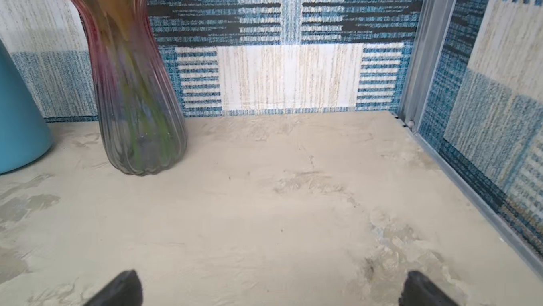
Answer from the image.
[INFO] the vase located at x=143, y=129 L/R: left
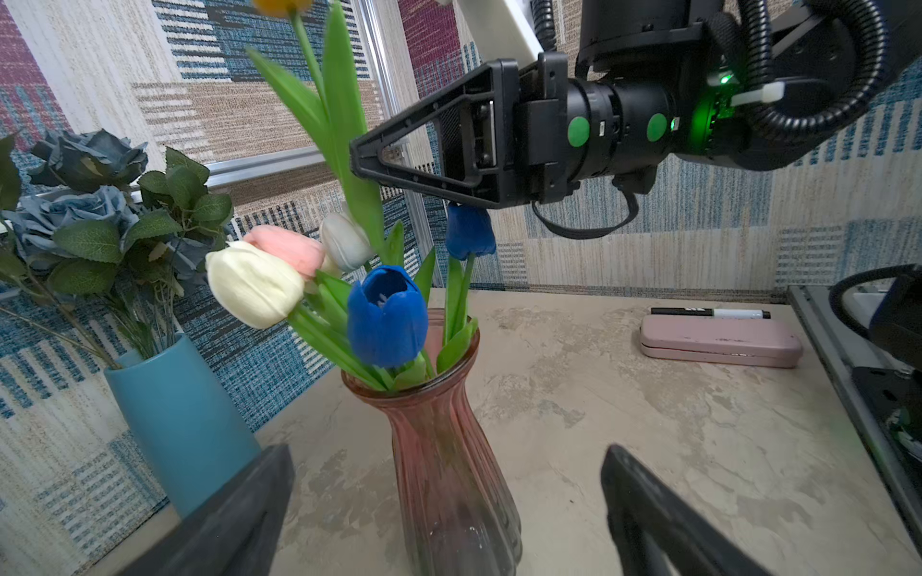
[INFO] the blue vase located at x=193, y=437 L/R: left
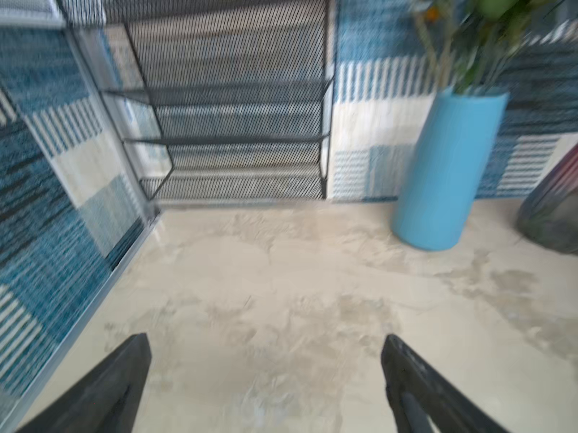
[INFO] the tall blue vase located at x=463, y=121 L/R: right
